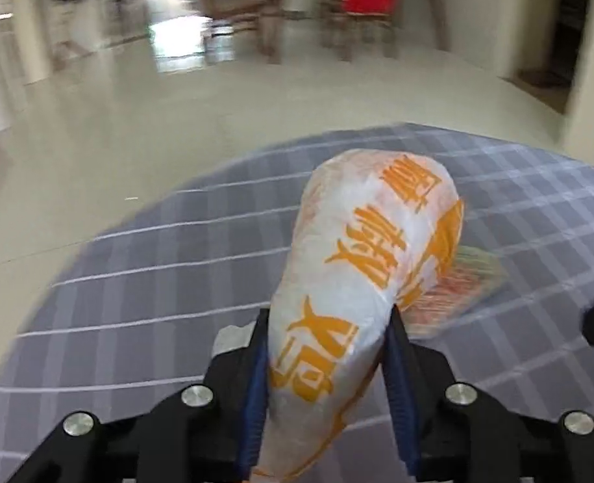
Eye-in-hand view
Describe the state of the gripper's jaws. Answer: The jaws are closed around the held item.
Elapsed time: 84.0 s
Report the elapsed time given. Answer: 84.0 s
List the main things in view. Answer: gripper, wrapped item, table, chairs, floor
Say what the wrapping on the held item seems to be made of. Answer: thin paper or plastic
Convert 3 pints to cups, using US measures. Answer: 6 cups
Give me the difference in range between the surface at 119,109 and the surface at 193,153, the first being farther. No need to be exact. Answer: around 0.5 metres
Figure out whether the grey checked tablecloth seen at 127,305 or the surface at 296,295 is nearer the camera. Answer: the surface at 296,295
